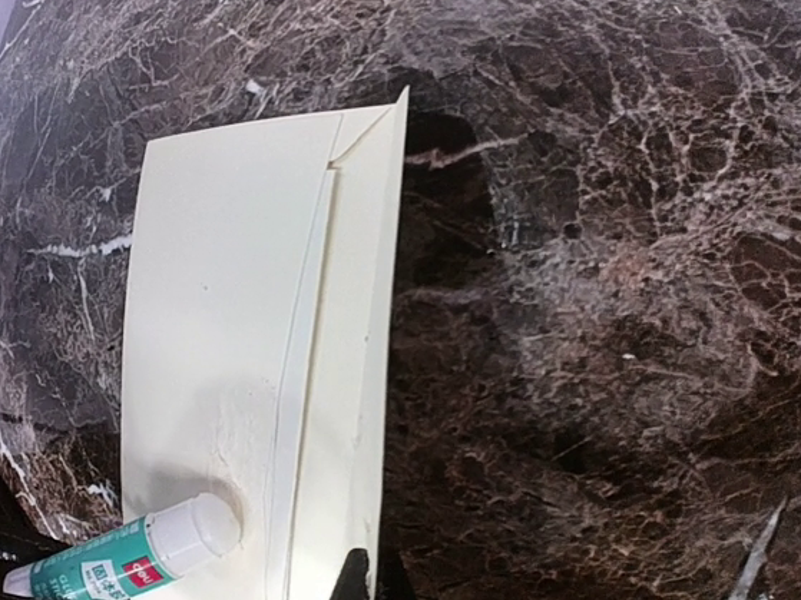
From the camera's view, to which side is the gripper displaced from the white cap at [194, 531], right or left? right
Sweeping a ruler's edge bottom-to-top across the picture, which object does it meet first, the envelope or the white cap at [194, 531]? the white cap
